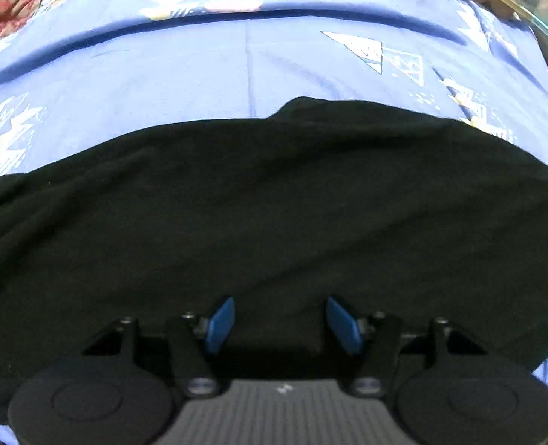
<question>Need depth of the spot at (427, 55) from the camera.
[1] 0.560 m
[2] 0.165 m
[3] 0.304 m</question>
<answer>[3] 0.304 m</answer>
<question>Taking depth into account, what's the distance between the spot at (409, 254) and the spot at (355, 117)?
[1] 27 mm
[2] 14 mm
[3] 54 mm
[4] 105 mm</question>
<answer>[4] 105 mm</answer>
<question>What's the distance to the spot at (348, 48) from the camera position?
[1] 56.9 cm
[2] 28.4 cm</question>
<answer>[2] 28.4 cm</answer>
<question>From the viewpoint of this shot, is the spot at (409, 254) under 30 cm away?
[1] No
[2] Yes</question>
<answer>[2] Yes</answer>
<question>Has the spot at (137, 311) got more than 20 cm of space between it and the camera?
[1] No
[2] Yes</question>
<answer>[1] No</answer>
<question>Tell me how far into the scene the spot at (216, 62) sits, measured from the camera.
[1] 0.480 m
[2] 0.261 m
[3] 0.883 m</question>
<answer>[2] 0.261 m</answer>
